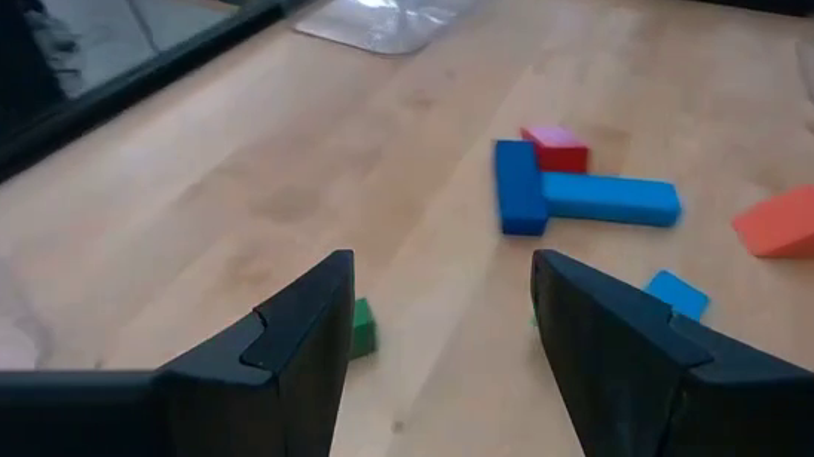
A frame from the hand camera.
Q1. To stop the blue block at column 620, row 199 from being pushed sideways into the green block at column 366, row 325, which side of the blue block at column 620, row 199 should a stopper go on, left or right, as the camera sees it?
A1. left

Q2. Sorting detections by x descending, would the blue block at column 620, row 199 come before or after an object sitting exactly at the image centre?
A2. before

